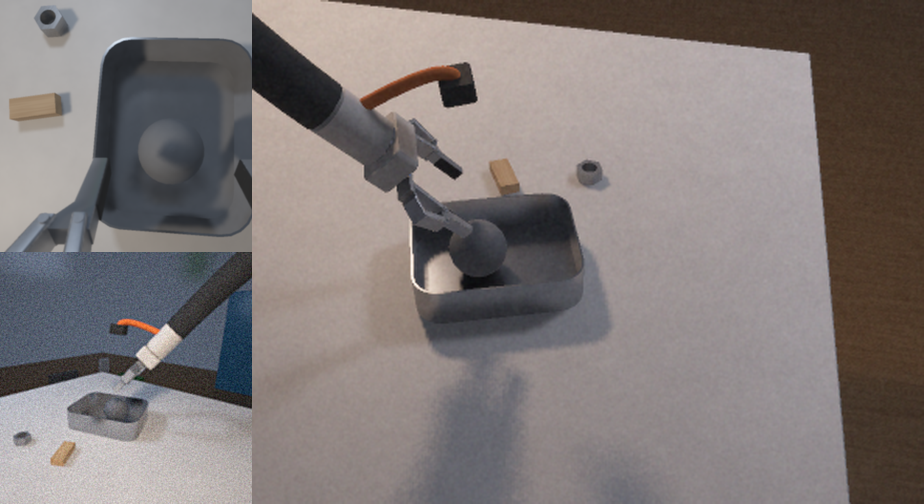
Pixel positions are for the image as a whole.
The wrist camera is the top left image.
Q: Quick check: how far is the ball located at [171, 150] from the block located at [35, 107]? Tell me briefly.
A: About 7.0in apart.
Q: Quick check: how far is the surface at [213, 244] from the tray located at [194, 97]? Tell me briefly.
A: About 6.8in apart.
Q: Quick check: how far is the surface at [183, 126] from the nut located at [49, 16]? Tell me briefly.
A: About 9.3in apart.
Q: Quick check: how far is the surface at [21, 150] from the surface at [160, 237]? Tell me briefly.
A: About 8.0in apart.
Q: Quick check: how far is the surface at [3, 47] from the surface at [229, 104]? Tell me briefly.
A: About 12.2in apart.
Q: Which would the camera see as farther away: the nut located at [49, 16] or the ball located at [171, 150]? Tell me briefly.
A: Farther: the nut
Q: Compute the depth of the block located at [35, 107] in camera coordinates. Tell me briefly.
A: Roughly 9.8in from the viewpoint.
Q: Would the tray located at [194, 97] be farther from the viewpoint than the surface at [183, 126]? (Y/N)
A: Y
